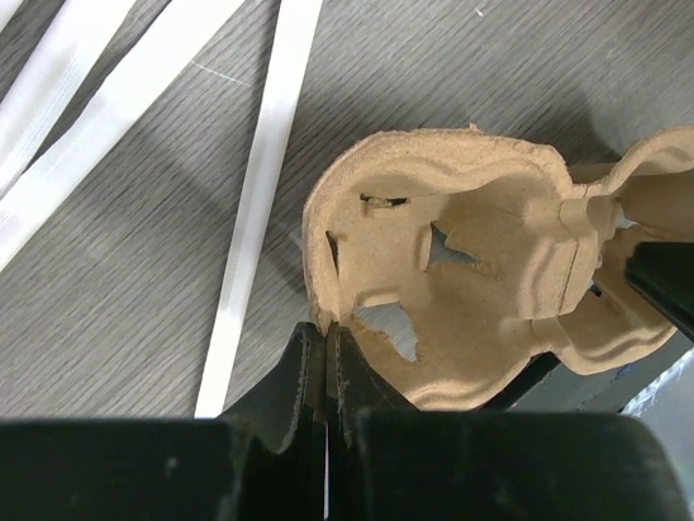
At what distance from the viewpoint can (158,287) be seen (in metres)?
0.17

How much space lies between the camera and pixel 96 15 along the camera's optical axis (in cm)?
12.3

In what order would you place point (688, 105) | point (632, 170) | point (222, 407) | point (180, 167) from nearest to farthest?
point (180, 167) → point (632, 170) → point (222, 407) → point (688, 105)

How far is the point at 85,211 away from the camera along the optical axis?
146 millimetres

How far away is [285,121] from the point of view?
0.517 feet

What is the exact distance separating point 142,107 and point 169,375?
0.333ft

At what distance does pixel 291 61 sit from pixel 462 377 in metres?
0.12

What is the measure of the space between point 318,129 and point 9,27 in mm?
87

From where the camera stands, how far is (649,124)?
235 millimetres

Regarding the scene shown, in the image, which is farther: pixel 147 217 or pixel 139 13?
pixel 147 217

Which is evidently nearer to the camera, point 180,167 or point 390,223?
point 180,167

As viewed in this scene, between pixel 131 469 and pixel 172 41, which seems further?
pixel 172 41

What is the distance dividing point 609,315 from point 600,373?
12.9cm

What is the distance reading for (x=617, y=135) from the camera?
0.751ft

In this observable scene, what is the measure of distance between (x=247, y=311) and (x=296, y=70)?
0.09 meters

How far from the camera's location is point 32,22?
0.391 ft

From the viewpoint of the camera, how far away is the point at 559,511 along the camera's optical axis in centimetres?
3.1

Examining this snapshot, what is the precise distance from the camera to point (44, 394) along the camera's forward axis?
0.17 m

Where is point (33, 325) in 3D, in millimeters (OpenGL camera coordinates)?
(-101, -21, -156)

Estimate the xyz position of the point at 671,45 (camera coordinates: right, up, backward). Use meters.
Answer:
(0.139, 0.092, -0.216)

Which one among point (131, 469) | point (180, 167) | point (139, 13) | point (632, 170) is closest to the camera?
point (131, 469)

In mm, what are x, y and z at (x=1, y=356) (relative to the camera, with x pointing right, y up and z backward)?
(-112, -31, -156)

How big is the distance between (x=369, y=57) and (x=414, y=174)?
0.05 m
